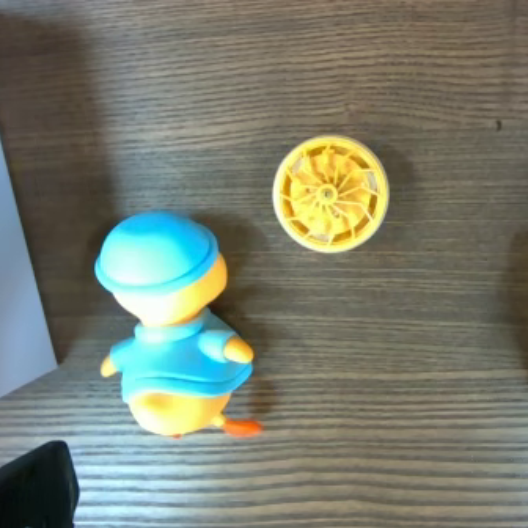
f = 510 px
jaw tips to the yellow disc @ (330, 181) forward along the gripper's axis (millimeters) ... 151
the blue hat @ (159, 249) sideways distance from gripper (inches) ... 2.9 to the left
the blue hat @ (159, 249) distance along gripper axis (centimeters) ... 12.9
